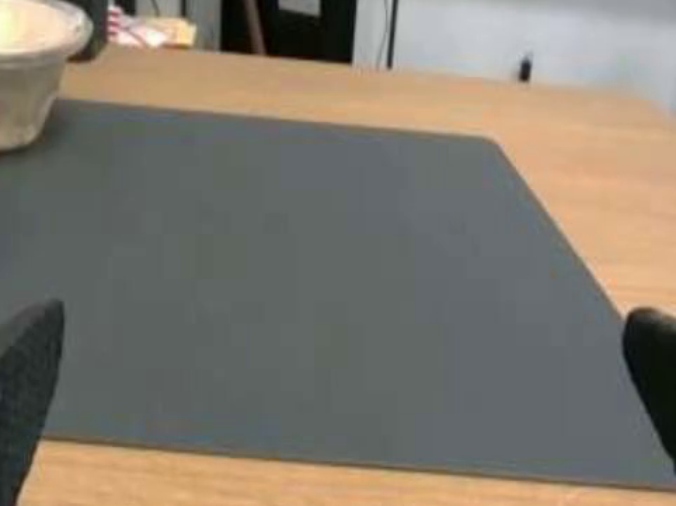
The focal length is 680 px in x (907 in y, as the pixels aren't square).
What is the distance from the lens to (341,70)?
78.9 cm

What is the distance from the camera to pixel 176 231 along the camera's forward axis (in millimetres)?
388

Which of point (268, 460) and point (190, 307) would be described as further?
point (190, 307)

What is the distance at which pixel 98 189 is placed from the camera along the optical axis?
0.43 metres

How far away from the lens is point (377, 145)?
22.06 inches

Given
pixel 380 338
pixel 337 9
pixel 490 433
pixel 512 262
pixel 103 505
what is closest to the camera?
pixel 103 505

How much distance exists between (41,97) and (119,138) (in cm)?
7.4

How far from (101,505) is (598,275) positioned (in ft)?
0.95

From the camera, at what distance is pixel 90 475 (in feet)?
0.74

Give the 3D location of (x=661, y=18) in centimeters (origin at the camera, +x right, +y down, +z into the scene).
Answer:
(134.6, -73.3, 298.6)

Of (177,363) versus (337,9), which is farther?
(337,9)

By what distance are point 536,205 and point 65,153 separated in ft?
1.10

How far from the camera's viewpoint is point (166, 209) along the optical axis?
414 mm

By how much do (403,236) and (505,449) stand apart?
0.17m

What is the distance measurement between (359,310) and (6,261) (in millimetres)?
184

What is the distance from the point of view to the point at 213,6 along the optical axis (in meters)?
2.71

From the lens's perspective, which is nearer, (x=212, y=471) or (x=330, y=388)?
(x=212, y=471)

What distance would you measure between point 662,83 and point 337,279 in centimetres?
308.2

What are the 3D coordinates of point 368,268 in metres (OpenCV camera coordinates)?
(0.015, 0.007, 0.373)

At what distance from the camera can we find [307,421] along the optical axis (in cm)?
26.1

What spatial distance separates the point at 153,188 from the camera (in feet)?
1.45

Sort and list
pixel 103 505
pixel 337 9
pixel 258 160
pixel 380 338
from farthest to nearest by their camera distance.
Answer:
pixel 337 9
pixel 258 160
pixel 380 338
pixel 103 505

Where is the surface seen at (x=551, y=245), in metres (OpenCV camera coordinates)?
(0.128, -0.002, 0.421)
